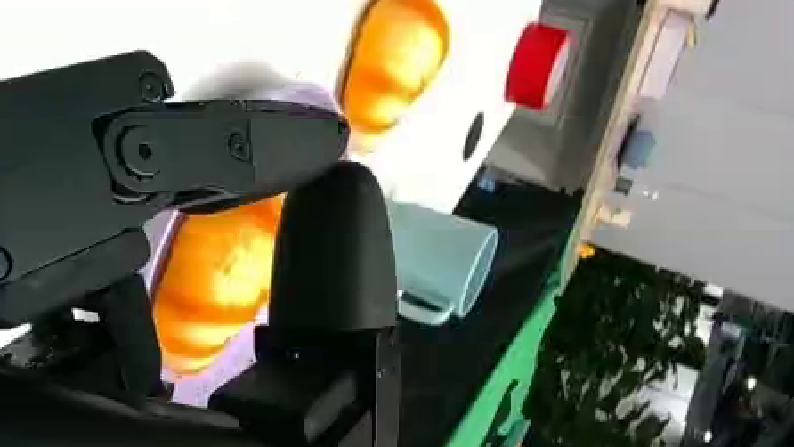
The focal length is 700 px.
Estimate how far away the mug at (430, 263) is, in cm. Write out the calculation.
Actual size ≈ 9.1 cm
Edge pixels: (414, 319), (445, 213)
Size in pixels = √((445 - 414)² + (319 - 213)²) = 110 px
Depth = focal length × actual size / size in pixels = 700 × 9.1 / 110 = 57.9 cm
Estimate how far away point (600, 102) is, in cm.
185.8
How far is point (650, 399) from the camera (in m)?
4.016
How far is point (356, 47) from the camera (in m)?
0.419
